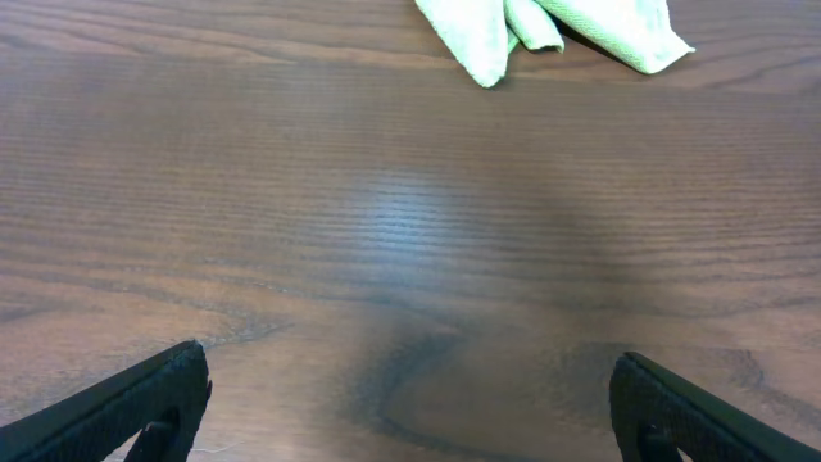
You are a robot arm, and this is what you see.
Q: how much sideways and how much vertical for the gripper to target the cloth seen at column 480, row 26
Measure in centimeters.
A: right: 4.9 and up: 8.0
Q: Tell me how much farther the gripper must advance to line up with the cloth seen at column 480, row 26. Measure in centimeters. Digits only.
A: 24.2
